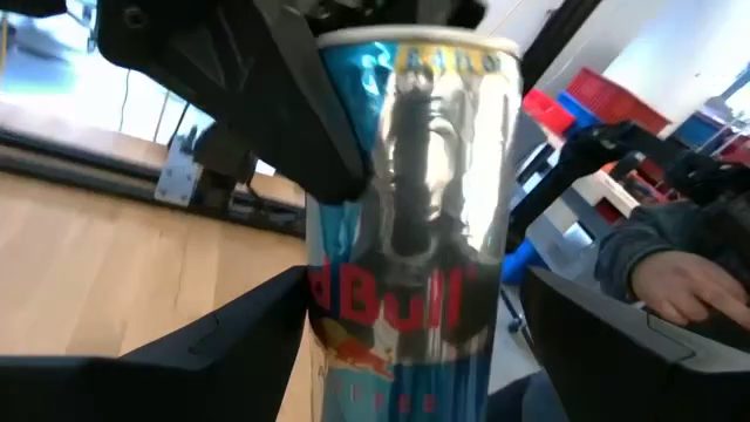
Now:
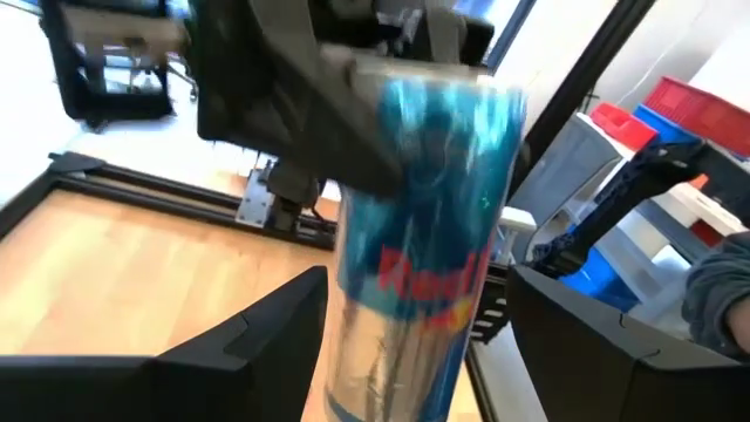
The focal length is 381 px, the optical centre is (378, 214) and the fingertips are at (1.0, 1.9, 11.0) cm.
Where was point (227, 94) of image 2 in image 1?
[151, 11]
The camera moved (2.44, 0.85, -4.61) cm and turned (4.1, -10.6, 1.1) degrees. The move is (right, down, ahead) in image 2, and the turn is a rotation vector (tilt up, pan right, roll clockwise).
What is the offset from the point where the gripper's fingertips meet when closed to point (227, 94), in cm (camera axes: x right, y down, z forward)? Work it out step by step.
In image 1: (151, 11)
Lens distortion: small
Without the rotation = (151, 11) rotated by (-4.1, 10.6, -1.1) degrees = (240, 63)
Shift in y = 63 - 94 = -31 px
Pixels from centre = 63 - 214 = -151 px
Depth = (focal length · move down - pixels from centre · move ahead) / shift = (381 · 0.85 - (-151) · (-4.61)) / (-31) = (323.85 - 696.11) / (-31) = -372.26 / (-31) = 12.0 cm
Right of the camera = (x - centre x) · depth / focal length = (227 - 378) · 12.0 / 381 = -4.8 cm
Down from the camera = (y - centre y) · depth / focal length = (94 - 214) · 12.0 / 381 = -3.8 cm
From the fingertips = (right, down, depth) - fingertips = (-4.8, -3.8, 12.0) - (1.0, 1.9, 11.0) = (-5.8, -5.7, 1.0) cm
Between the fingers? no
